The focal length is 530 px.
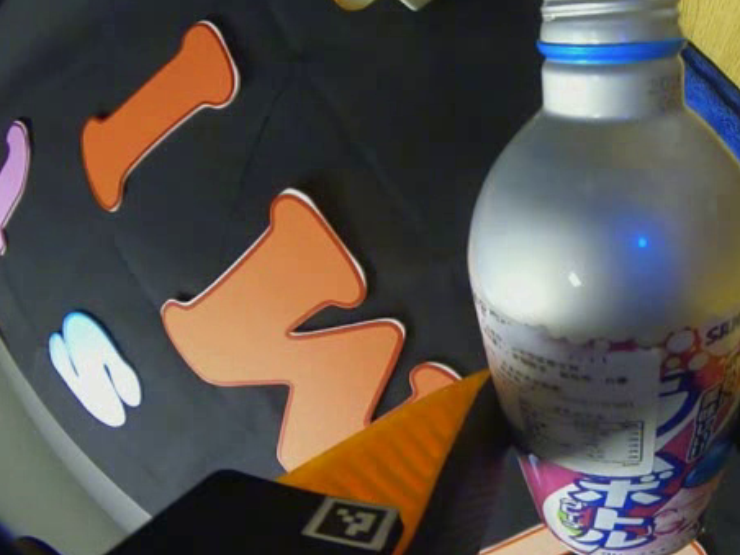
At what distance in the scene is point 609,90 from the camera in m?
0.074

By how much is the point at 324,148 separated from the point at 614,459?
0.546 m

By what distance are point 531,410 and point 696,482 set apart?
49mm

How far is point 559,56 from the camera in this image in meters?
0.077

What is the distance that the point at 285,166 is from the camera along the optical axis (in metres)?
0.618

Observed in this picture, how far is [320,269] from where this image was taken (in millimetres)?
588

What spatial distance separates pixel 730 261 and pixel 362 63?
1.757ft

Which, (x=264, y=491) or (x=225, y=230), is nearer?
(x=264, y=491)

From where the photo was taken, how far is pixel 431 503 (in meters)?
0.097

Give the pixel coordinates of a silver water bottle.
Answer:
[614, 254]

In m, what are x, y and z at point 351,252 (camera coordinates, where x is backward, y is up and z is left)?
(-0.572, 0.029, 0.020)

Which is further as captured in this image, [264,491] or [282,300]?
[282,300]

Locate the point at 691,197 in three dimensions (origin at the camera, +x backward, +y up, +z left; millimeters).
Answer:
(-73, 14, -52)

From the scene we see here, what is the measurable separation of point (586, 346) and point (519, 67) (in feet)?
1.635

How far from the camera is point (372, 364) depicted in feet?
1.852

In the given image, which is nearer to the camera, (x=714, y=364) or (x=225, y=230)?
(x=714, y=364)

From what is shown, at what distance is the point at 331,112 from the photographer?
0.575 meters

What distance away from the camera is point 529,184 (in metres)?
0.087
